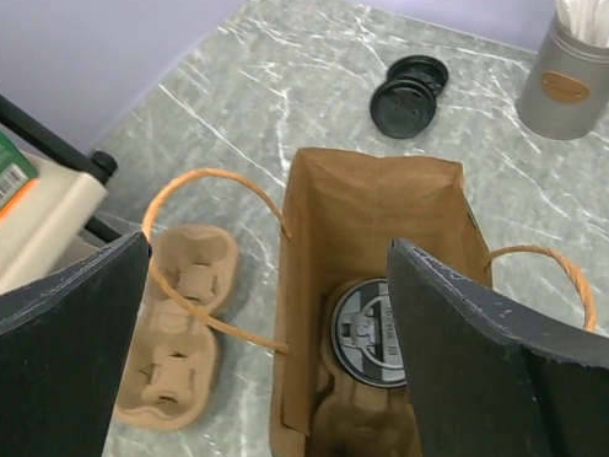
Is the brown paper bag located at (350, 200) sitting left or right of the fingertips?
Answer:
right
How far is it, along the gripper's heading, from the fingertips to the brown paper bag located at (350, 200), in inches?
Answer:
about 5.9 in
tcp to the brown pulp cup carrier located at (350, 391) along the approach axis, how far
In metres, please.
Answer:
about 0.058 m
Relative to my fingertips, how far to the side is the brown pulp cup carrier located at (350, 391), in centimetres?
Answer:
right: 6.6 cm
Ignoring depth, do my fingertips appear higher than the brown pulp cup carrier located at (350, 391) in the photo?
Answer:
yes
